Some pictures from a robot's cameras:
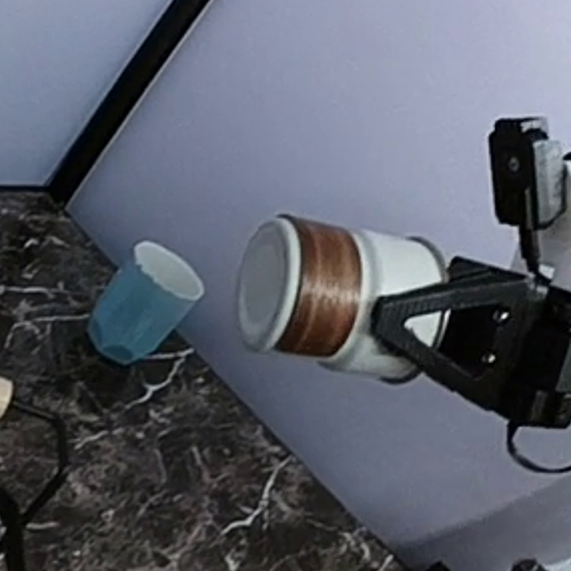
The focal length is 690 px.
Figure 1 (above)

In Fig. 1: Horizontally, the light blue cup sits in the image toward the left.
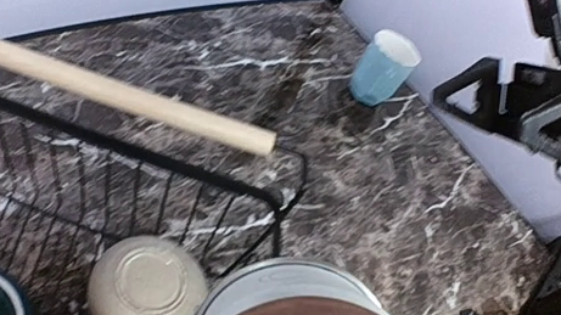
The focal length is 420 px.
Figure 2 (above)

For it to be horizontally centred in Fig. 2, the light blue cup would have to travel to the left.
